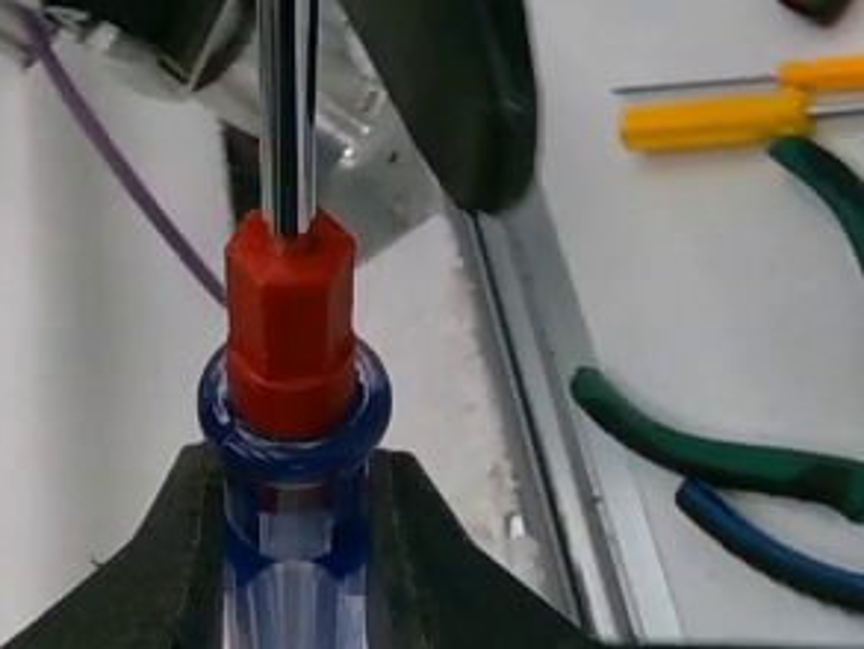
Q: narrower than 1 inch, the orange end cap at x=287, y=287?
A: Yes.
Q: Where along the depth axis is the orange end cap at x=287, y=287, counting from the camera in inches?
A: 4.5 inches.
